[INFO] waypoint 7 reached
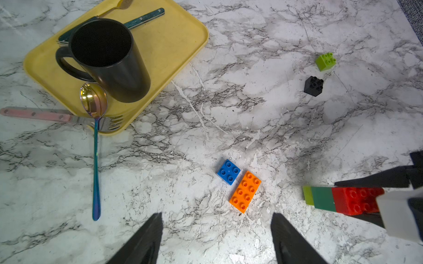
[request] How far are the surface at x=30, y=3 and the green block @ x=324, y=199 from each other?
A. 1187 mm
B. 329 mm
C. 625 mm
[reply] C
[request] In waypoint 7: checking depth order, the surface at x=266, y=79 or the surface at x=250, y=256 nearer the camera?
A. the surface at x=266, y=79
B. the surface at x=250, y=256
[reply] B
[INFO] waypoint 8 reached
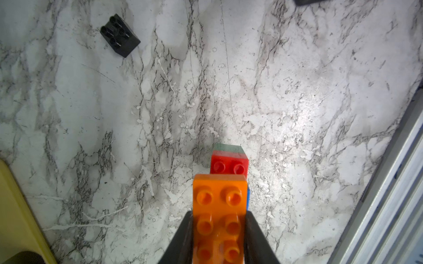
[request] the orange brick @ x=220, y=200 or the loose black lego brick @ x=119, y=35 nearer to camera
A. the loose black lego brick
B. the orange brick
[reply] B
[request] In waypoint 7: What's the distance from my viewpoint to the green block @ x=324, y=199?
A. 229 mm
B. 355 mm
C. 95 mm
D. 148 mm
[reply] A
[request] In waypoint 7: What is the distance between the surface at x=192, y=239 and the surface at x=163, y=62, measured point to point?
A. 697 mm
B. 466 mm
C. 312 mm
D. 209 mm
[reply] C
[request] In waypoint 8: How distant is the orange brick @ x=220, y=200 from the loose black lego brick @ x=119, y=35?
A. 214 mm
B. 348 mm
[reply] A
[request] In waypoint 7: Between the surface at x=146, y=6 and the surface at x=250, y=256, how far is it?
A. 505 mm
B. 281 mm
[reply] A
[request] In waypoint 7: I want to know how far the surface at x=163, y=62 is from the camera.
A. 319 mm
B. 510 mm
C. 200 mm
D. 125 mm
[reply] A
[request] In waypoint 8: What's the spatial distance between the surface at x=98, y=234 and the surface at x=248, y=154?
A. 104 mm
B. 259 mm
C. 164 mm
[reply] B
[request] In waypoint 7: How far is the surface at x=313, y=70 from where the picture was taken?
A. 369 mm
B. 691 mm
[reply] A
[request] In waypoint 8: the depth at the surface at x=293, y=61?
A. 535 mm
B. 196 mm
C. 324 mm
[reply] B
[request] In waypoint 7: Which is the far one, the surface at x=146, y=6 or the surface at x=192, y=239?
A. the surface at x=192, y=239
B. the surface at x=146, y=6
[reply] B
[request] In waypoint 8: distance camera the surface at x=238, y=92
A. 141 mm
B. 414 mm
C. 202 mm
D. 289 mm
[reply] C
